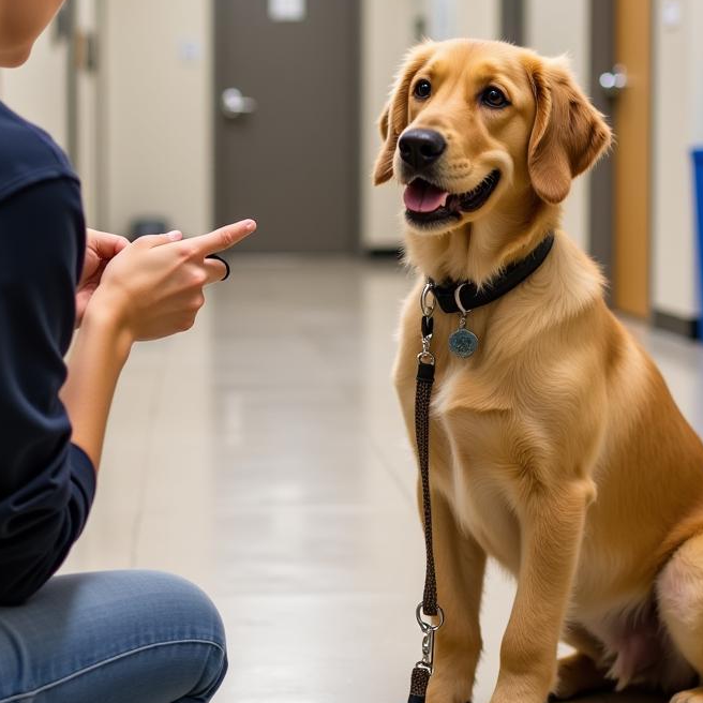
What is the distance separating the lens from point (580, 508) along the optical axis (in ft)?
5.88

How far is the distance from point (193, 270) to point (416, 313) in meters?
0.63

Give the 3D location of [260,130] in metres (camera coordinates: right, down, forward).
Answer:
(-0.79, -1.94, 11.97)

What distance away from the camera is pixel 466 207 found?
1848 mm

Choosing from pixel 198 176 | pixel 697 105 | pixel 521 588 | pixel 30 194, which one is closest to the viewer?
pixel 30 194

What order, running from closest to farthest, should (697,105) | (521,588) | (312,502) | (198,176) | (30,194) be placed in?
(30,194), (521,588), (312,502), (697,105), (198,176)

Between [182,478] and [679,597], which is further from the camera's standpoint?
[182,478]

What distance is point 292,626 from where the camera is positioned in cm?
240

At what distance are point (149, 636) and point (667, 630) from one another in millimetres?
900

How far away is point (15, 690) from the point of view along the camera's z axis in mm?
1211

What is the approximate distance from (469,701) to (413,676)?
149 mm

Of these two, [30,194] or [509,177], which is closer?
[30,194]

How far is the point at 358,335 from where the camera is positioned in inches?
267

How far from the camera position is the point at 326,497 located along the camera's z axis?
341 cm

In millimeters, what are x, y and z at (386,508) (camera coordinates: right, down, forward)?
(83, 373, 3287)

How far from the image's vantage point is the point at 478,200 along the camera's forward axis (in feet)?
6.08

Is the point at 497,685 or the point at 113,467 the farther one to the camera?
the point at 113,467

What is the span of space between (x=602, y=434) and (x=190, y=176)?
10197mm

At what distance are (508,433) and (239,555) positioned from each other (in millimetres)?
1207

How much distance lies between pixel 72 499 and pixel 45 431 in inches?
4.2

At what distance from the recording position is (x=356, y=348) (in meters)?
6.31

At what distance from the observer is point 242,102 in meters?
11.9

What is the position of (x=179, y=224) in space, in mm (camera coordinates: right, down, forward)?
(-1490, -1100, 11826)
